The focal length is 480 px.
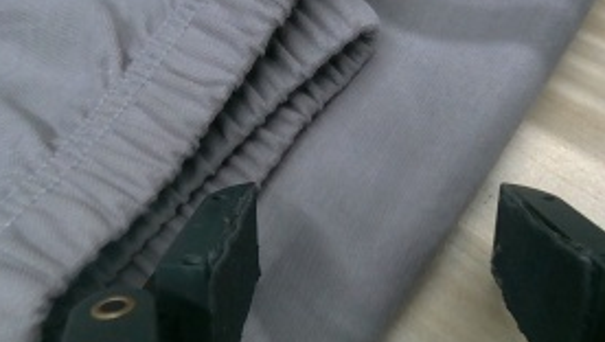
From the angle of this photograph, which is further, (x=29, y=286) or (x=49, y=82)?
(x=49, y=82)

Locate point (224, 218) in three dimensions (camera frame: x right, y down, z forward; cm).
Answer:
(-1.3, 0.8, 7.9)

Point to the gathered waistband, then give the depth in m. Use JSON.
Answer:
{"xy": [233, 64], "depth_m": 0.109}

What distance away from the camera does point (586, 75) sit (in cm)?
12.2

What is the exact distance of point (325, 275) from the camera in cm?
11.0

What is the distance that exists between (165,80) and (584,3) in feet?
0.350

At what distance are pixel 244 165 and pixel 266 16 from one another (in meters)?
0.035

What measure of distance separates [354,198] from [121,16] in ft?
0.269

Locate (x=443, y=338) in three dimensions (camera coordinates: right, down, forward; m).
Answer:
(0.032, 0.038, 0.105)

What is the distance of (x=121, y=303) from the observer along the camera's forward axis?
65 millimetres

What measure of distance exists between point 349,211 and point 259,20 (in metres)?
0.049

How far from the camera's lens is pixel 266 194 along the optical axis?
0.115 meters

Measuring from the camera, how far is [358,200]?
116 millimetres

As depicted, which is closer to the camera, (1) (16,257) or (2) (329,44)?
(1) (16,257)

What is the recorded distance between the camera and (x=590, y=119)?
0.385 ft

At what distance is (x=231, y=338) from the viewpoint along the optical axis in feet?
0.236

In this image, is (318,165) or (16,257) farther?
(318,165)

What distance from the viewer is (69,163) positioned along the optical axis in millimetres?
92
